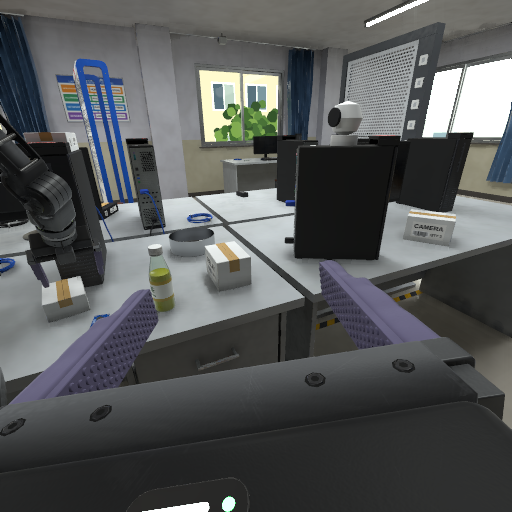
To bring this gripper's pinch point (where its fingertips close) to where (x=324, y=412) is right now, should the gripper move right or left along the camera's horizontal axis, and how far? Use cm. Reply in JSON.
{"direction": "right", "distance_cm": 2.6}

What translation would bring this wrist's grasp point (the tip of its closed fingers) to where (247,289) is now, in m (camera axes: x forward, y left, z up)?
(0.609, 0.012, -0.072)

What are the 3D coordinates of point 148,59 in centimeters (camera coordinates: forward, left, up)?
(433.4, 168.3, 307.6)

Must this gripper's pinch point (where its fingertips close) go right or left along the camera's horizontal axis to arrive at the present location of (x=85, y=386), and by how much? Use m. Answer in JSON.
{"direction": "left", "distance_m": 0.053}

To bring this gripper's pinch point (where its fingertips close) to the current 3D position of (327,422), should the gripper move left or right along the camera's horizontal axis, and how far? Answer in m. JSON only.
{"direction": "right", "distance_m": 0.026}

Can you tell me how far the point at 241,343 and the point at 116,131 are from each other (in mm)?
3198

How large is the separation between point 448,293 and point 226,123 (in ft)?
56.604

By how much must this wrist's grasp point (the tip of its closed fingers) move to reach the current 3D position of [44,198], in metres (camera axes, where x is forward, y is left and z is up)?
(0.309, 0.364, 0.126)

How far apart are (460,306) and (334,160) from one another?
5.735 feet

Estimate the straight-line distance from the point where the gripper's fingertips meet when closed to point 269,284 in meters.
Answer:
0.639

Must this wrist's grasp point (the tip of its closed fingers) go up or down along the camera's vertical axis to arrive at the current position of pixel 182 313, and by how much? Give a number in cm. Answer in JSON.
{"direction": "down", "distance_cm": 12.0}

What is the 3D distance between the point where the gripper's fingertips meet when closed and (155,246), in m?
0.518

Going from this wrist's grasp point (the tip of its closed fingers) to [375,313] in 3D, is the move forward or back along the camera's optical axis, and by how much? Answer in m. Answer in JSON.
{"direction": "back", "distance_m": 0.075}

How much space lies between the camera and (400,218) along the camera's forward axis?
141.1cm

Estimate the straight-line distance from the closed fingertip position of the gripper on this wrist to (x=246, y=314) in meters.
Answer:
0.519

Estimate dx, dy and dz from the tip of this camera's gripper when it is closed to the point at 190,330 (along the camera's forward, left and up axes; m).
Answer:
(0.452, 0.138, -0.147)

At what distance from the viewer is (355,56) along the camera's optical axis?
10.562 ft

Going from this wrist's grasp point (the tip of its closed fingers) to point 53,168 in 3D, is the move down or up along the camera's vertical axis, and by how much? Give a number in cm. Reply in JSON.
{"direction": "up", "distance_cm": 23.8}

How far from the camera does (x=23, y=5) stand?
3508 millimetres

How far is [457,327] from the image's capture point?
1.790 meters
